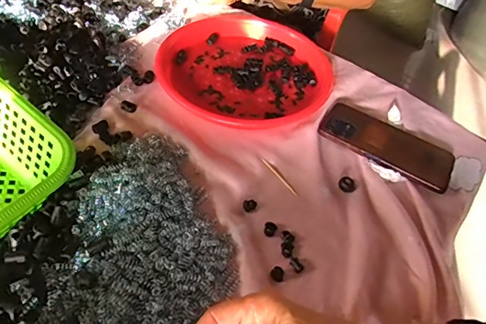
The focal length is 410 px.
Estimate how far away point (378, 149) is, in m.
0.529
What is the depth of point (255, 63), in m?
0.607
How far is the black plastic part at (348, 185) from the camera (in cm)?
48.4
